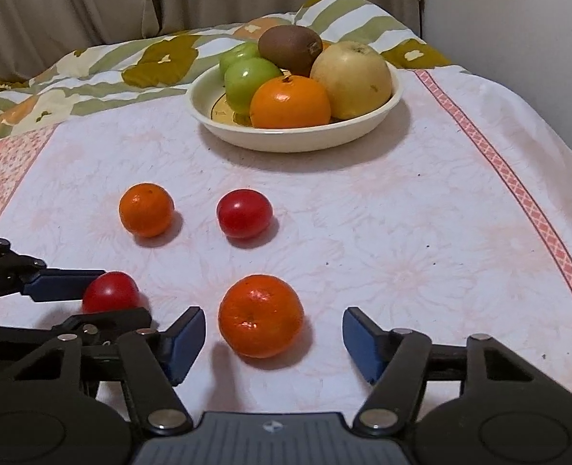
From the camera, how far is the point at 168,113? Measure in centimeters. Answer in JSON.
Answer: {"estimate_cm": 35.5}
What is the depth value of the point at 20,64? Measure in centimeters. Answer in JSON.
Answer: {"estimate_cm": 116.9}
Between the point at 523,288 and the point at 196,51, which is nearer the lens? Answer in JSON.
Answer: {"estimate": "point at 523,288"}
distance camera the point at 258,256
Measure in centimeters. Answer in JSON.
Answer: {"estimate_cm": 21.5}
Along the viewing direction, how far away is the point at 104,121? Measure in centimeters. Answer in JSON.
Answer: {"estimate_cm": 36.7}
